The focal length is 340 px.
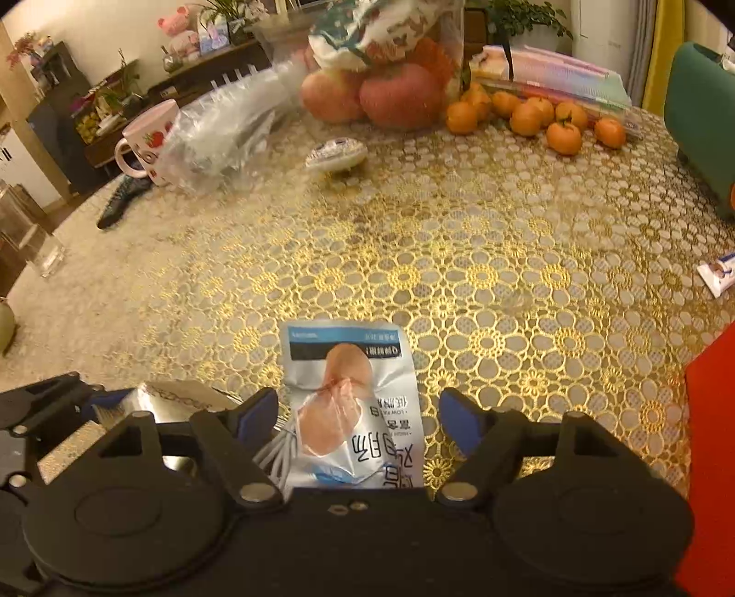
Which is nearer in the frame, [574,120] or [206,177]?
[574,120]

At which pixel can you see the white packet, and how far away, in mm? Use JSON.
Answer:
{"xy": [354, 404], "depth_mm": 147}

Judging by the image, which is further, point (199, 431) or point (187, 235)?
point (187, 235)

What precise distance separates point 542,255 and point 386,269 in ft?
0.348

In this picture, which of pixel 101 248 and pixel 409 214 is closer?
pixel 409 214

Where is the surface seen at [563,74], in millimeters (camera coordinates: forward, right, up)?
(259, 225, 267)

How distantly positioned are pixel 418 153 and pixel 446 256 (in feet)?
0.430

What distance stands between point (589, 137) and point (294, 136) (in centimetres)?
33.5

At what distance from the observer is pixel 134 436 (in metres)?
0.070

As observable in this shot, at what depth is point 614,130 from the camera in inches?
9.22

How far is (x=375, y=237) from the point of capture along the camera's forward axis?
0.239 m

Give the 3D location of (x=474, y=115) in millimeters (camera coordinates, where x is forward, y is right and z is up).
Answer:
(277, 109, 191)

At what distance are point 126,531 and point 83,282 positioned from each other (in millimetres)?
423

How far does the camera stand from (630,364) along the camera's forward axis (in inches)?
5.87

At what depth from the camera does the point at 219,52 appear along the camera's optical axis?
1203 millimetres

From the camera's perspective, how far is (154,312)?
0.251 m

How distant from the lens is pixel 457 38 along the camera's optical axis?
0.832 feet

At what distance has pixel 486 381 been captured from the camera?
0.167 meters
